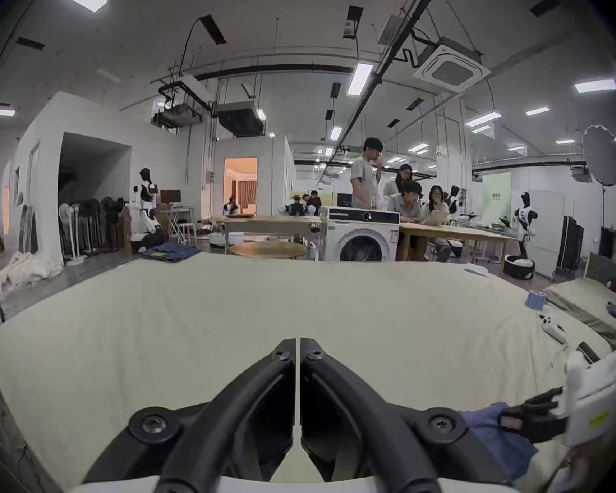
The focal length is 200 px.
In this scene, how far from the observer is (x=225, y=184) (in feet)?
19.92

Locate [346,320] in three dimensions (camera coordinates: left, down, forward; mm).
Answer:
(-98, 183, 486)

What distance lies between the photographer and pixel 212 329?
392mm

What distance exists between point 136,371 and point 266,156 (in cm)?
655.3

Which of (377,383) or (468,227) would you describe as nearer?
(377,383)

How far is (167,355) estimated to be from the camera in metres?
0.28

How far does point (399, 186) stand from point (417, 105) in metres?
6.55

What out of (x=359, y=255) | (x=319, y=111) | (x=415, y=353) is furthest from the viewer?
(x=319, y=111)

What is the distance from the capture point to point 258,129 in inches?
213.76

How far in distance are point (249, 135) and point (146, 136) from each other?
3190 millimetres

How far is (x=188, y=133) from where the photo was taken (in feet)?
16.15

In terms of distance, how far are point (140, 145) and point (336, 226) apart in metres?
5.12

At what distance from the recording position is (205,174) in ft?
17.97

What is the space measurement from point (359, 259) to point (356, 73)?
11.485 ft

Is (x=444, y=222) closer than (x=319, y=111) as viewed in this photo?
Yes

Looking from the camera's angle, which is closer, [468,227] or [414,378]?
[414,378]

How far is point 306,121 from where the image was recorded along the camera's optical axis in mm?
7902

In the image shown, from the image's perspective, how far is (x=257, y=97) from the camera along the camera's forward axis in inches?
243.63

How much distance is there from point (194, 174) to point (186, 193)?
0.64m

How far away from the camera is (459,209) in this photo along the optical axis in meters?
3.57

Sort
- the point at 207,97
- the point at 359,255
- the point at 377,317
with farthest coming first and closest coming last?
the point at 207,97
the point at 359,255
the point at 377,317

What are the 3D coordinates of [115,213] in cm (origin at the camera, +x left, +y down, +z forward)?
(384.6, -68.8, 286.0)

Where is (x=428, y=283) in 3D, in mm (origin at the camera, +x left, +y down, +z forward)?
(-504, 151, 752)
